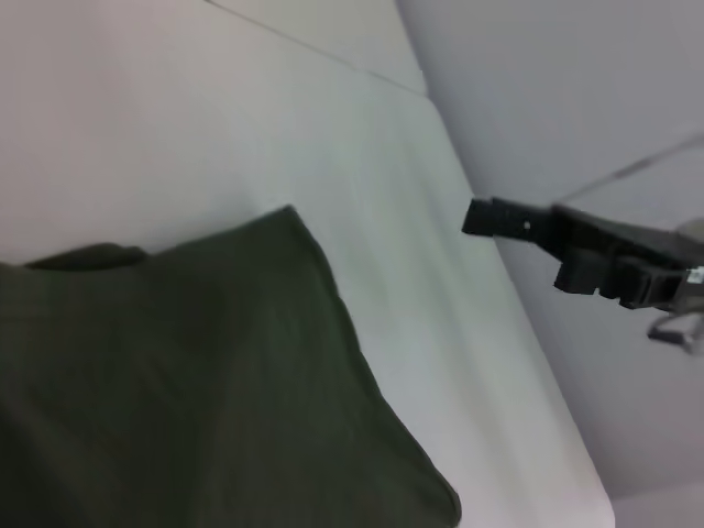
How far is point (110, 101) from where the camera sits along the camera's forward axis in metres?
0.37

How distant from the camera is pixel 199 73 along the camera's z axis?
451 mm

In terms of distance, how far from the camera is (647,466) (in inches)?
32.95

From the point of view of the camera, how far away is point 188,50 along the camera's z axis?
45.1cm

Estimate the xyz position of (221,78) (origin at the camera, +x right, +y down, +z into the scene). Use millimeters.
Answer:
(-86, -133, 472)

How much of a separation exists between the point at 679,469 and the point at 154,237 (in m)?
0.73

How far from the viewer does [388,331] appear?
529 millimetres

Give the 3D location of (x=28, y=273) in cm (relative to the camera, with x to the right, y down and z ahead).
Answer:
(-13.0, 0.2, 27.8)

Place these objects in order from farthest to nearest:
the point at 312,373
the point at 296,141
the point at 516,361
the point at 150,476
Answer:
the point at 516,361 → the point at 296,141 → the point at 312,373 → the point at 150,476

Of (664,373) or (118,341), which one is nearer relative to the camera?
(118,341)

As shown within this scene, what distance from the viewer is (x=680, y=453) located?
818 mm

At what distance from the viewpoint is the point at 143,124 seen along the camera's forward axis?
0.38 m

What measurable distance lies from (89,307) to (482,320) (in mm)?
497

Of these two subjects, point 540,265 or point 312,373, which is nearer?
point 312,373

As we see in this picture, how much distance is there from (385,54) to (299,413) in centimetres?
53.8

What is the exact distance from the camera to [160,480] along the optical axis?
288 millimetres

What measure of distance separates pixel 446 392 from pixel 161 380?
317 mm
